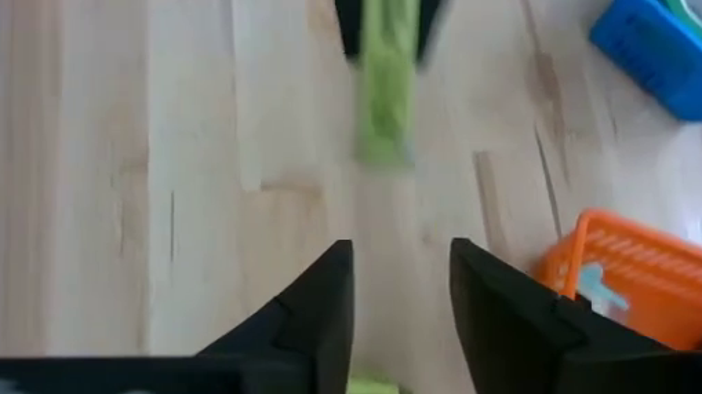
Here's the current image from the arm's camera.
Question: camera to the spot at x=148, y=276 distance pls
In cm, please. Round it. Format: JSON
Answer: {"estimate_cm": 23}

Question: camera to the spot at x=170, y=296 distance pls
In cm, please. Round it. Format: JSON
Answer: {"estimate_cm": 22}

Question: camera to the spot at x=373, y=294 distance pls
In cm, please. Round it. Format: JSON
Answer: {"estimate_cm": 24}

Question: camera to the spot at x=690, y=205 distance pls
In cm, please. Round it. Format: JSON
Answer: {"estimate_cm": 27}

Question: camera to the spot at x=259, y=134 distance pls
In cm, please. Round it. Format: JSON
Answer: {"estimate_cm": 25}

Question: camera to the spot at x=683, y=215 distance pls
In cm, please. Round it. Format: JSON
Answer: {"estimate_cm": 27}

